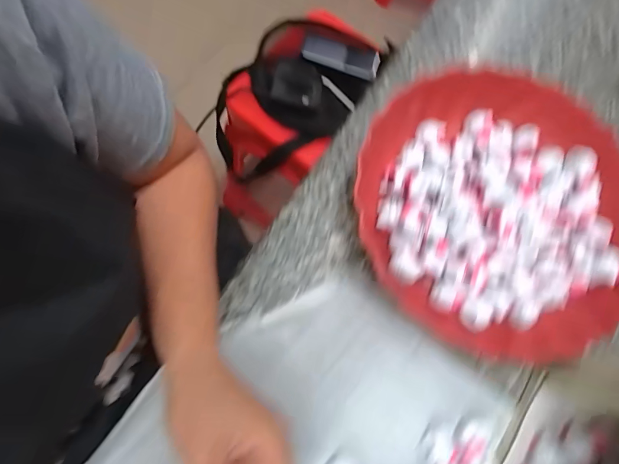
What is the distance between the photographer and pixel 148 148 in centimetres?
27.9

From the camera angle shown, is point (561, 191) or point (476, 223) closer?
point (476, 223)

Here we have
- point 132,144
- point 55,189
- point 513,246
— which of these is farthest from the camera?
point 513,246

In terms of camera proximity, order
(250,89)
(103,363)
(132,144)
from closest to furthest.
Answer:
(103,363)
(132,144)
(250,89)

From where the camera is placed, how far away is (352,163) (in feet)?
1.114

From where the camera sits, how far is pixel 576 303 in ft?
0.941

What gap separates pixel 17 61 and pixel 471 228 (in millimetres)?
284

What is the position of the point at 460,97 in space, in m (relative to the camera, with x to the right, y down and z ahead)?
(0.138, -0.122, 0.329)

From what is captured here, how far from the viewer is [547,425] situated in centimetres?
25.8

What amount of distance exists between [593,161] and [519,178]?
0.243 feet

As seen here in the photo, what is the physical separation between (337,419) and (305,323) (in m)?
0.074

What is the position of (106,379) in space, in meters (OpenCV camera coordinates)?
(-0.121, 0.089, 0.238)

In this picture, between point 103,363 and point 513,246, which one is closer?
point 103,363

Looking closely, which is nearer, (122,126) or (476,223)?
(122,126)

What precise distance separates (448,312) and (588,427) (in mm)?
122

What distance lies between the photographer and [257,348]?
0.965ft

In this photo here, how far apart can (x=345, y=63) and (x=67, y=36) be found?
50.6cm

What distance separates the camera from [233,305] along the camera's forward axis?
30.1 cm

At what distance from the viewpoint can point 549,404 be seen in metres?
0.262

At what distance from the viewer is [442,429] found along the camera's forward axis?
0.269 metres

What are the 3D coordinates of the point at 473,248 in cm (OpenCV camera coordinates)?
(12.9, 1.3, 28.3)

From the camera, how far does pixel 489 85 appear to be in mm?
324

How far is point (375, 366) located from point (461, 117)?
0.236m
